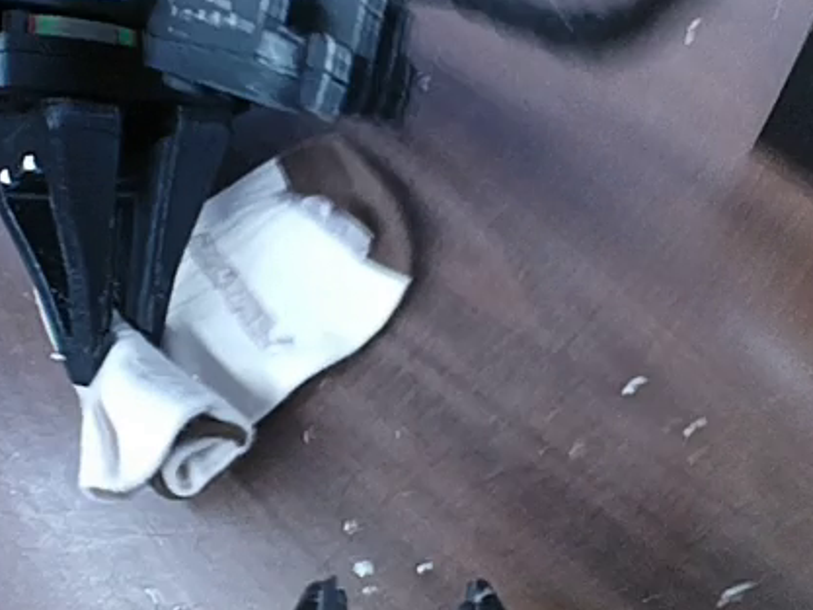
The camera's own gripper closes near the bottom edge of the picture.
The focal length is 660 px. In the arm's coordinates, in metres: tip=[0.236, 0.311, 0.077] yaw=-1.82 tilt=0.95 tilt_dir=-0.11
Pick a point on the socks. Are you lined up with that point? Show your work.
Socks: at (252, 308)
Where the gripper would land if lowered vertically: (455, 602)
Error right in the picture ~ -0.057 m
Error up in the picture ~ 0.088 m
Picture right, in the arm's axes = (cos(yaw), sin(yaw)) = (cos(-1.82), sin(-1.82)) = (-0.247, -0.969)
Picture up, in the arm's axes = (-sin(yaw), cos(yaw)) = (0.969, -0.247)
Move = error right * picture right + error up * picture up = -0.057 * (-0.247, -0.969) + 0.088 * (0.969, -0.247) = (0.099, 0.033) m
New position = tip + move = (0.236, 0.311) + (0.099, 0.033) = (0.335, 0.344) m
Length of the move = sqrt(0.099**2 + 0.033**2) = 0.104 m
Lined up (within 0.02 m)? 0.104 >= 0.02, so no
